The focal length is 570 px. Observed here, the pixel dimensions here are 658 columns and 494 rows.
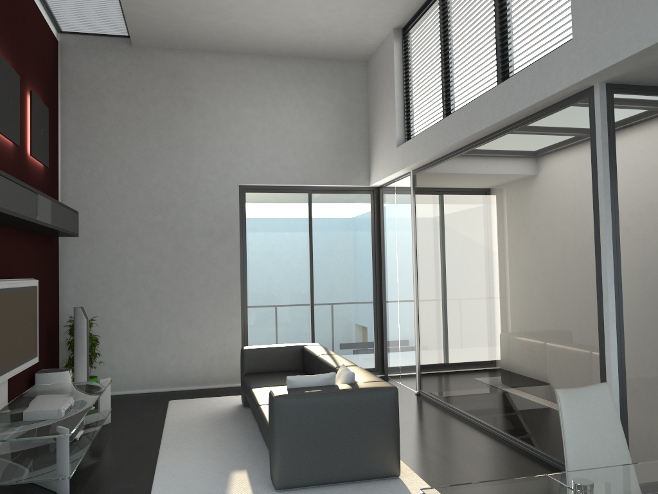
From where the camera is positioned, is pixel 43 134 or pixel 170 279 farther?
pixel 170 279

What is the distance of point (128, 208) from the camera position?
7367mm

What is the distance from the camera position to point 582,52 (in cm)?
368

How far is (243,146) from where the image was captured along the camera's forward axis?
25.4ft

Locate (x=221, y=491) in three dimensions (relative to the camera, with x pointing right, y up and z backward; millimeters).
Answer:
(-741, -1679, -3924)

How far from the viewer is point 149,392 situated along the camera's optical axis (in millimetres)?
7295

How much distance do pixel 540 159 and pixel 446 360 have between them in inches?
101

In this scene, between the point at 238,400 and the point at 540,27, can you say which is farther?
the point at 238,400

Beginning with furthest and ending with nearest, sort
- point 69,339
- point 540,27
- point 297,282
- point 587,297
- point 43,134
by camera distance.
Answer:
1. point 297,282
2. point 69,339
3. point 43,134
4. point 540,27
5. point 587,297

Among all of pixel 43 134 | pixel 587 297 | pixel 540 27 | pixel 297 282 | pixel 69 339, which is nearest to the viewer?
pixel 587 297

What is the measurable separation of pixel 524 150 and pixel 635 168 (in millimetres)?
981

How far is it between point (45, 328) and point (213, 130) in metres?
3.22

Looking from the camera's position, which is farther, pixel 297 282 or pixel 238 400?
pixel 297 282

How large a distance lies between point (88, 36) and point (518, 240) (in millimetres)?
5979

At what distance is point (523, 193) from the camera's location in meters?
4.63

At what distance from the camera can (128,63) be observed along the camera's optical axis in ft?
24.4

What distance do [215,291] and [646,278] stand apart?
17.2 feet

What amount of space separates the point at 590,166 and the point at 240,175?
4896mm

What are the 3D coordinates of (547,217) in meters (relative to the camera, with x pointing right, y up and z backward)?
(1.66, 0.23, -4.33)

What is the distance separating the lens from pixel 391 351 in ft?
25.6

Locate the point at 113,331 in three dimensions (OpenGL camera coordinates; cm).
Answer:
(-275, -108, -726)

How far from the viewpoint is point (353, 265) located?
8.16m

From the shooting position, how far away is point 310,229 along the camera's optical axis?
8008 millimetres
